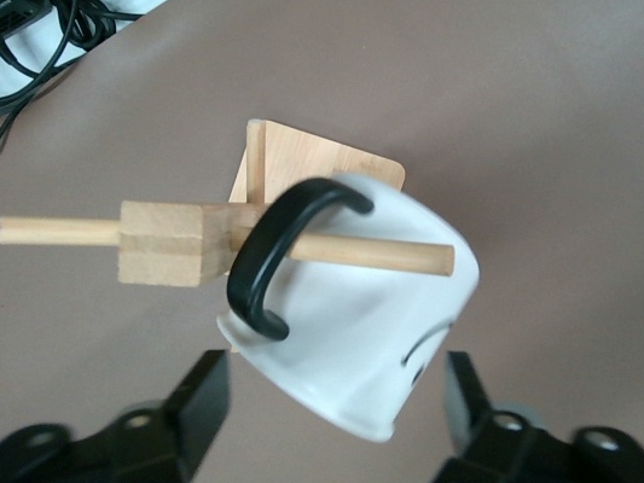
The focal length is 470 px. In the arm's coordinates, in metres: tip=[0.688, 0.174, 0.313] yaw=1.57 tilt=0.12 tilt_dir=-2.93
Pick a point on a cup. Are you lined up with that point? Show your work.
Cup: at (363, 335)
Where the gripper would land: (342, 365)
Offset right in the image ≈ 0.009 m
Offset up in the image ≈ 0.012 m
Image right, in the arm's axes = (cos(yaw), sin(yaw)) = (cos(1.57), sin(1.57)) = (0.001, 1.000)
Image up, in the arm's axes = (-sin(yaw), cos(yaw)) = (-1.000, 0.001)
Move = offset right × image right + offset up × image up = 0.009 × (0.001, 1.000) + 0.012 × (-1.000, 0.001) = (-0.012, 0.009) m
New position = tip + move = (0.688, 0.174) + (-0.012, 0.009) = (0.676, 0.183) m
Length of the move = √((-0.012)² + 0.009²) = 0.015 m
Lined up (within 0.02 m)? 0.015 < 0.02, so yes
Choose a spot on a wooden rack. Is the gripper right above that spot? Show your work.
Wooden rack: at (168, 238)
Where the gripper would land: (342, 365)
Offset right in the image ≈ -0.044 m
Offset up in the image ≈ 0.054 m
Image right, in the arm's axes = (cos(yaw), sin(yaw)) = (cos(1.57), sin(1.57)) = (0.001, 1.000)
Image up, in the arm's axes = (-sin(yaw), cos(yaw)) = (-1.000, 0.001)
Move = offset right × image right + offset up × image up = -0.044 × (0.001, 1.000) + 0.054 × (-1.000, 0.001) = (-0.054, -0.044) m
New position = tip + move = (0.688, 0.174) + (-0.054, -0.044) = (0.634, 0.130) m
Length of the move = √((-0.054)² + (-0.044)²) = 0.070 m
Lined up (within 0.02 m)? 0.070 ≥ 0.02, so no
